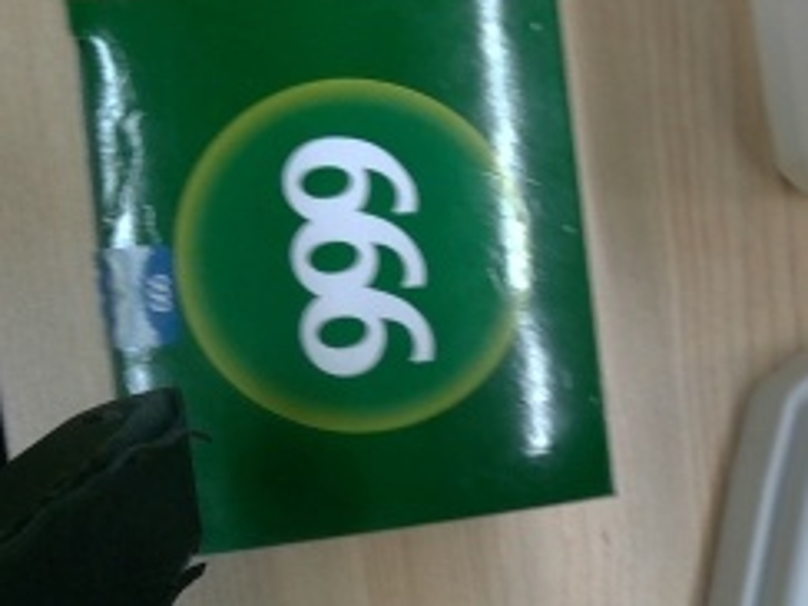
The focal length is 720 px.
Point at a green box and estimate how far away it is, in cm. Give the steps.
Position in the image: (346, 263)
Endpoints: (104, 279), (578, 225)
Apparent size = √((578 − 104)² + (279 − 225)²) = 477 px
Real size ≈ 7.4 cm
Distance = focal length × real size / apparent size = 720 × 7.4 / 477 = 11.2 cm
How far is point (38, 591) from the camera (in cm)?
6.1
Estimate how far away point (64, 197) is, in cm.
17.7
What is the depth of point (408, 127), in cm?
11.2
